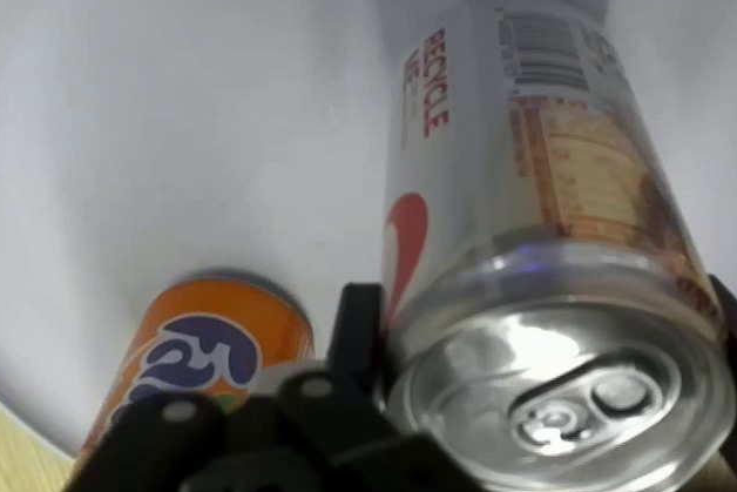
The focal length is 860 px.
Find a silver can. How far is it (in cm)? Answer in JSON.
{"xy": [514, 199], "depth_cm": 14.1}
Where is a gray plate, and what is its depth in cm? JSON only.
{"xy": [141, 93], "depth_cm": 23.8}
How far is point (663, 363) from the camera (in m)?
0.132
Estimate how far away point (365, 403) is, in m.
0.115
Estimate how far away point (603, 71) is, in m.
0.178
